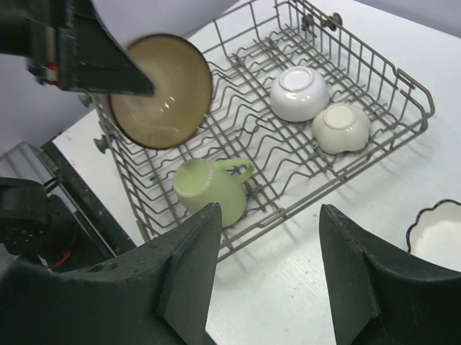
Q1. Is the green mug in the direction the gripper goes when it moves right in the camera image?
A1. No.

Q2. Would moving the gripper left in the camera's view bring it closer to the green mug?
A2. Yes.

